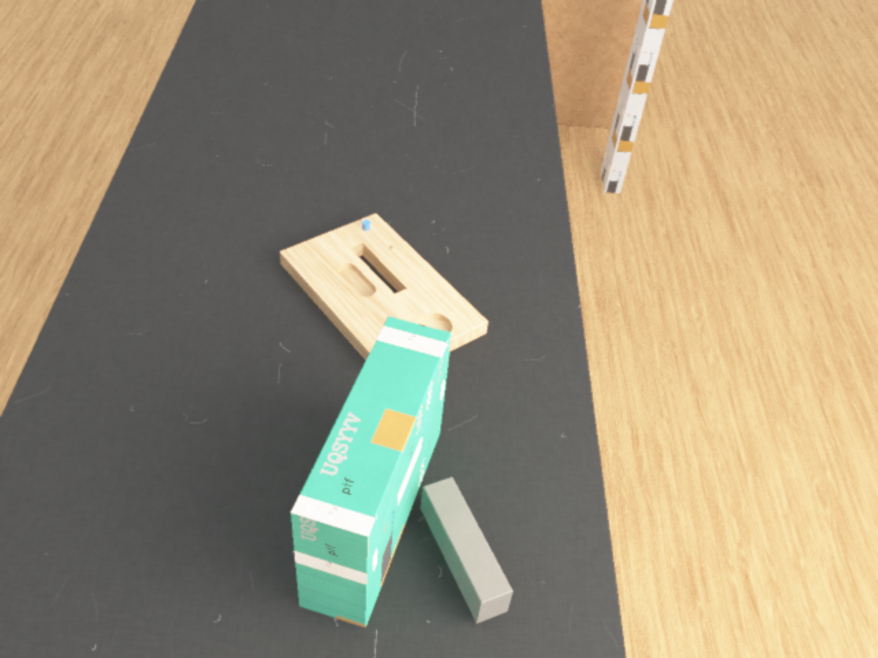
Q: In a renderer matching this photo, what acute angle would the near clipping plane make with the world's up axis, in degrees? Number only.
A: 46
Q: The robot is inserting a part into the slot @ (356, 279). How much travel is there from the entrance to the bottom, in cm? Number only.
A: 0.8
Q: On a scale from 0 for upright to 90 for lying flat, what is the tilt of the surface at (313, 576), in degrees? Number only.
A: 0
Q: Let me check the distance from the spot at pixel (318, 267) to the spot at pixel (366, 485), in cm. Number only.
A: 34.5
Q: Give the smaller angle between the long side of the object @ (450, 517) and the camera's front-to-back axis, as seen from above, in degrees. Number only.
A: 28
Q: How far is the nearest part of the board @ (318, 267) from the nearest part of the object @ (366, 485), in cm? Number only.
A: 3.8
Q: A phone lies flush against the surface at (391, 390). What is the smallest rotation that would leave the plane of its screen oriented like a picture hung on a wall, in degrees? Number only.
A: 90
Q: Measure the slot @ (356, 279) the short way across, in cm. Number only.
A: 2.0
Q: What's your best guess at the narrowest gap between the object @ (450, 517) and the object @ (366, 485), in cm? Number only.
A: 0.7
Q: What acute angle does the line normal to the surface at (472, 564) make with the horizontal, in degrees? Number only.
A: 89
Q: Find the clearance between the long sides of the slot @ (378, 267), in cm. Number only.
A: 1.5
